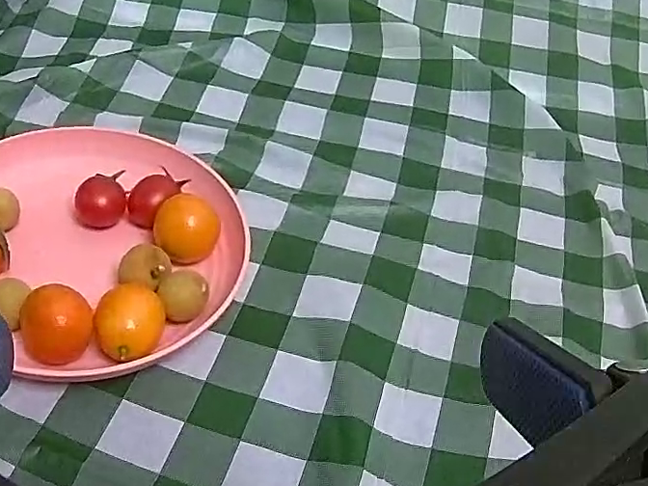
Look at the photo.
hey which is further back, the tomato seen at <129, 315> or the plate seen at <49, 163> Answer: plate
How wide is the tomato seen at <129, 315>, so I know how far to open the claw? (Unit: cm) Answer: 3.5
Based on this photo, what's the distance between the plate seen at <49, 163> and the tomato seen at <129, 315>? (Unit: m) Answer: 0.154
